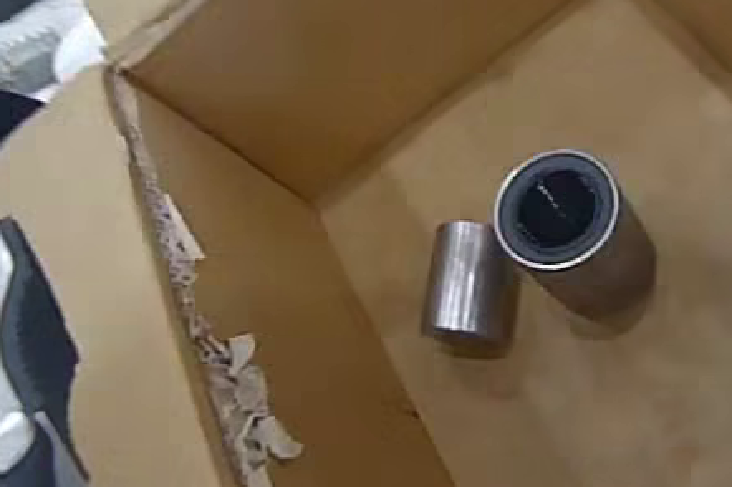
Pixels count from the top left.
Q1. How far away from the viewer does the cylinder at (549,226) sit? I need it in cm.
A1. 32.7

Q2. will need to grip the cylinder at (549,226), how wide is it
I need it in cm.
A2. 4.7

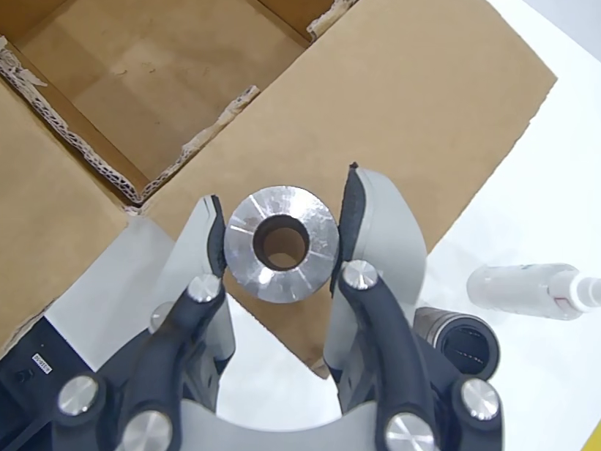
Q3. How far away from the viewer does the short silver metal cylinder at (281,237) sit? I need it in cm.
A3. 12.1

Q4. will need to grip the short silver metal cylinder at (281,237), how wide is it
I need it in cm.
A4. 3.6

